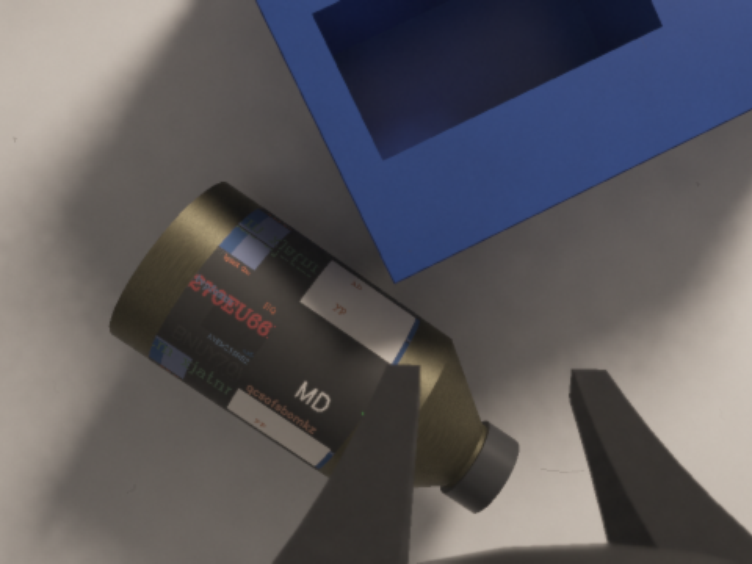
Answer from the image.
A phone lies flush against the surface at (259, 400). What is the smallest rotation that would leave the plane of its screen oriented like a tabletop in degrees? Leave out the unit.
32
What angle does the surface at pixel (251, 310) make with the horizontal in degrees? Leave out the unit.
11
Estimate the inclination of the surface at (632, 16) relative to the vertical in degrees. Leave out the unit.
0
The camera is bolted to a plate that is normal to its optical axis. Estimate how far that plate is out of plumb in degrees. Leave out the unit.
87
